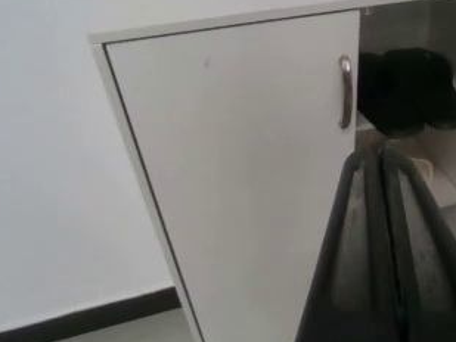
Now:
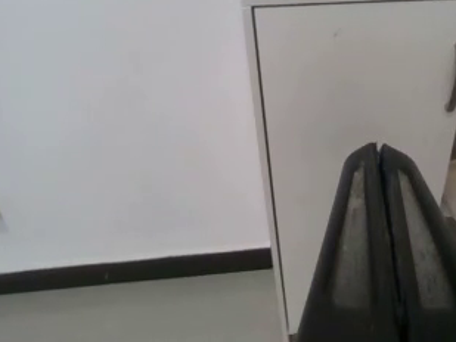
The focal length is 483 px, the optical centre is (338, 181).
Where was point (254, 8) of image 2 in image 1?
[106, 44]
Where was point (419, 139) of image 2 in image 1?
[318, 158]
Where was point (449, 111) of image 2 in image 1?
[344, 127]
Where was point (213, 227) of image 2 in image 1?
[119, 273]
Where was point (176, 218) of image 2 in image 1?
[74, 270]
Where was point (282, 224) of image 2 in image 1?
[182, 262]
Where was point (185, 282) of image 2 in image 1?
[97, 335]
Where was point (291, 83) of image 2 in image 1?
[165, 120]
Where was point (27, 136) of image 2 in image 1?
out of view
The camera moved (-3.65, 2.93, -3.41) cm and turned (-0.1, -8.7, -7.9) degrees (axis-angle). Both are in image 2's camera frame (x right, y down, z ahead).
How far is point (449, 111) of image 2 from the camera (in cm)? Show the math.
Same point in image 1: (344, 127)
Lens distortion: small
With the camera's turn undone = (344, 127) rotated by (0.1, 8.7, 7.9) degrees = (425, 132)
Parallax in x = 425 - 449 = -24 px
Pixels from centre = 425 - 338 = 87 px
Depth = (focal length * move right - pixels from centre * move ahead) / parallax = (483 * (-3.65) - 87 * (-3.41)) / (-24) = (-1762.95 - (-296.67)) / (-24) = -1466.28 / (-24) = 61.1 cm
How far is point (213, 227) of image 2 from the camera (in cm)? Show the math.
Same point in image 1: (119, 273)
Lens distortion: small
With the camera's turn undone = (119, 273) rotated by (0.1, 8.7, 7.9) degrees = (192, 243)
Parallax in x = 192 - 213 = -21 px
Pixels from centre = 192 - 338 = -146 px
Depth = (focal length * move right - pixels from centre * move ahead) / parallax = (483 * (-3.65) - (-146) * (-3.41)) / (-21) = (-1762.95 - 497.86) / (-21) = -2260.81 / (-21) = 107.7 cm
